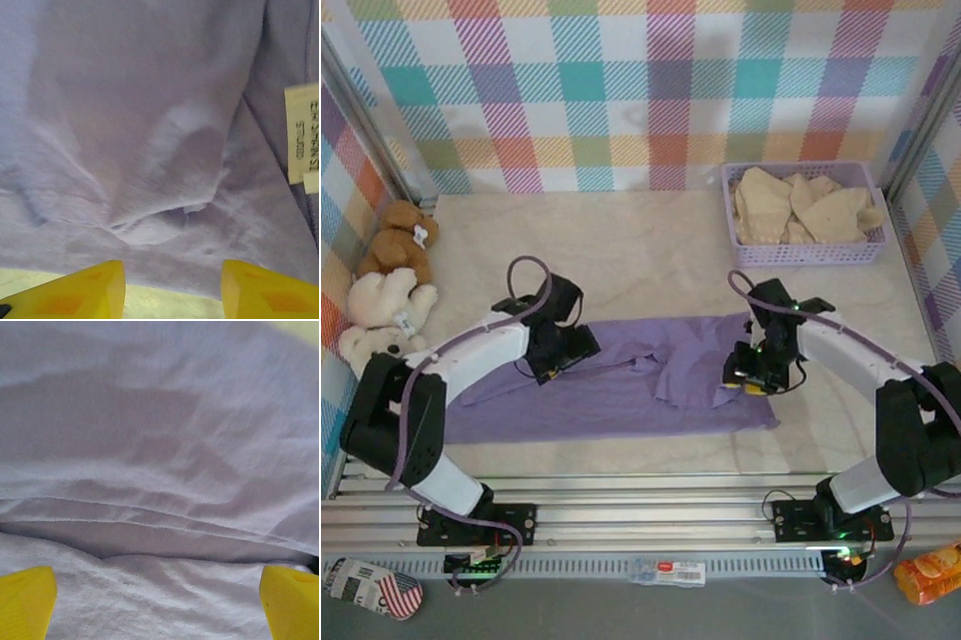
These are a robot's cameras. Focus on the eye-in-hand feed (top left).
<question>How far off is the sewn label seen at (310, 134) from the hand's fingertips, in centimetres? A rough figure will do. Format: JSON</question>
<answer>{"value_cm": 7}</answer>
